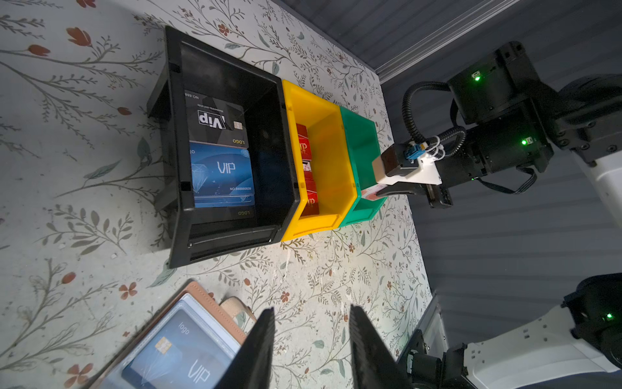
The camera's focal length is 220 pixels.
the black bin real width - 13.2cm
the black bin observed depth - 19.5cm
